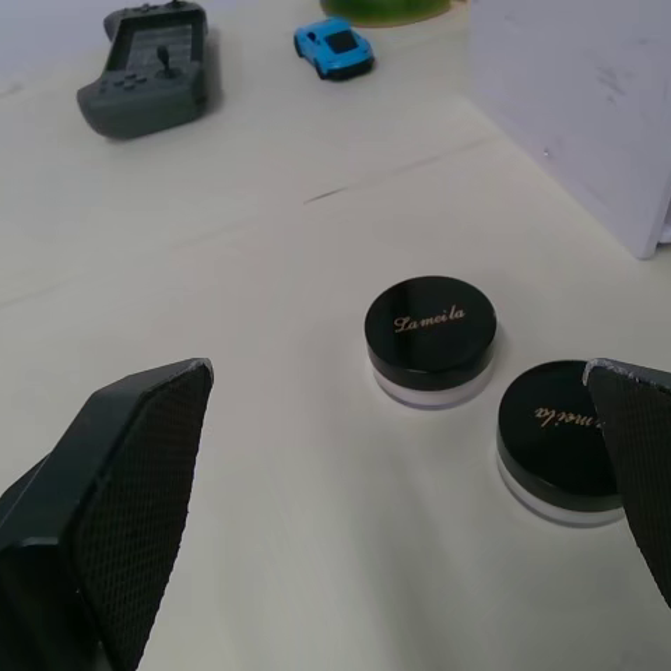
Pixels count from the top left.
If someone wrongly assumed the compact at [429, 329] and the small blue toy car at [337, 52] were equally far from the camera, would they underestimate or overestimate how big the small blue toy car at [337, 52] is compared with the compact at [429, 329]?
underestimate
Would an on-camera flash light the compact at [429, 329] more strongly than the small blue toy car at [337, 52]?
yes
